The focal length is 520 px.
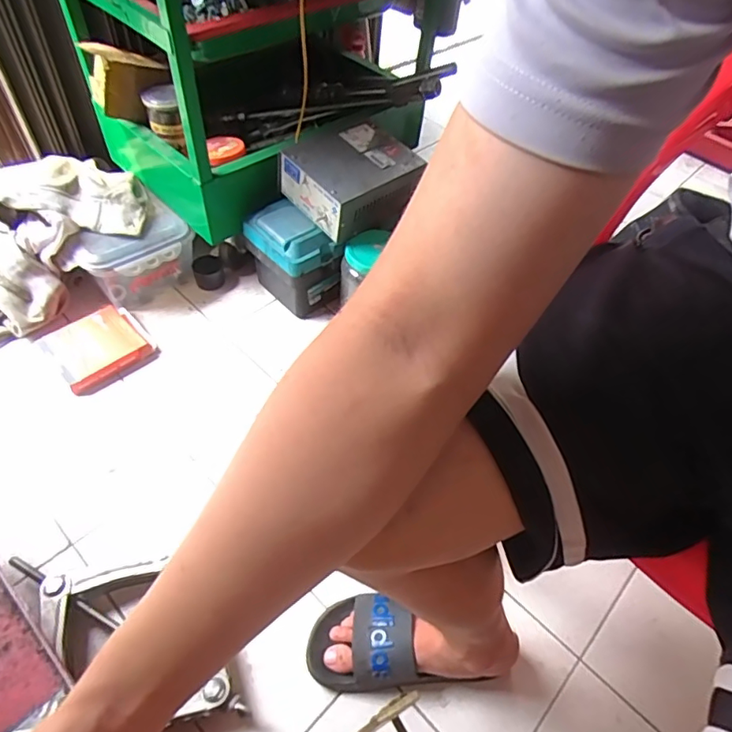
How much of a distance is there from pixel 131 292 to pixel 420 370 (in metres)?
0.892

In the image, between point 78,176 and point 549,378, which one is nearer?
point 549,378

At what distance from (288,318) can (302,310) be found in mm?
35

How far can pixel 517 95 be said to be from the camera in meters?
0.182

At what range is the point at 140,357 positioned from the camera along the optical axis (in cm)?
90.7

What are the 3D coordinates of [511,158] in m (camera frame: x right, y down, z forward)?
(0.053, -0.076, 0.189)

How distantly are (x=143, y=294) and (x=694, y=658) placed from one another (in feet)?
3.515

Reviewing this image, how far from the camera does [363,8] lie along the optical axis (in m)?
0.940

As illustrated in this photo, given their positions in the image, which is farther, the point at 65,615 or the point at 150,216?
the point at 150,216

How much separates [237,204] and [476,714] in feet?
2.853

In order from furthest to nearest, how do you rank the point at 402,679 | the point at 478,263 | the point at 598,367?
the point at 402,679 → the point at 598,367 → the point at 478,263

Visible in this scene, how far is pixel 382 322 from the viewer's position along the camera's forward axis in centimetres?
24.1

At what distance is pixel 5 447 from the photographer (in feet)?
2.618

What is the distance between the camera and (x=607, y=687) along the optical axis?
0.676 meters

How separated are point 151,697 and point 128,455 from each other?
0.618 meters

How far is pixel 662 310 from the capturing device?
0.347m

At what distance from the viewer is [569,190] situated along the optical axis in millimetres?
188

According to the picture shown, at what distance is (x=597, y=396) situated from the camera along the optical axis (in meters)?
0.321

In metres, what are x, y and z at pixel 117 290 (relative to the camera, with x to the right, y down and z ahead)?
(-0.469, -0.142, 0.973)

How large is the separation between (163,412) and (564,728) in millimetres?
731

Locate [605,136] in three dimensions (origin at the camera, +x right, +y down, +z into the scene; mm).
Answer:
(83, -79, 178)

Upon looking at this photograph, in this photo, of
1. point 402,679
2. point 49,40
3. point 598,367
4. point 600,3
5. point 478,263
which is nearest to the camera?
point 600,3

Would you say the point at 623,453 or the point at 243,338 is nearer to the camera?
the point at 623,453
